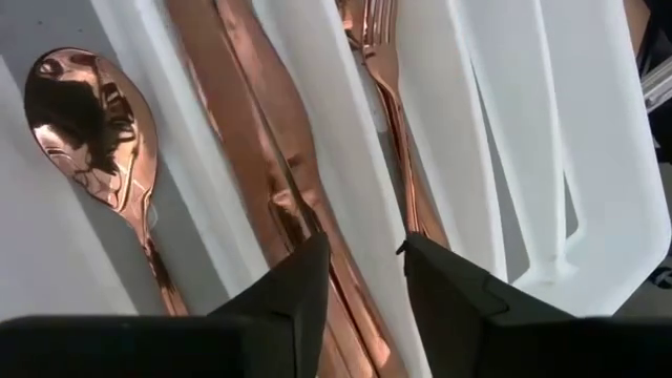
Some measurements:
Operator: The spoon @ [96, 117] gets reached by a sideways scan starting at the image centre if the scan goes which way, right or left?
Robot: left
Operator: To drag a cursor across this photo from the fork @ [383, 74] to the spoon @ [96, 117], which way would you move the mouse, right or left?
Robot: left
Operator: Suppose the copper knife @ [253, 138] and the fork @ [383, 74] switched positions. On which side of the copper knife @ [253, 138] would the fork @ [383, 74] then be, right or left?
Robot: left
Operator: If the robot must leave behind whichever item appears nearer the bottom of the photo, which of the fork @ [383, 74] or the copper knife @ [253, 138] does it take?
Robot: the fork
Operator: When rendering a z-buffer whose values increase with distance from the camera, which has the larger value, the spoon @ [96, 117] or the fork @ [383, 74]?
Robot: the fork
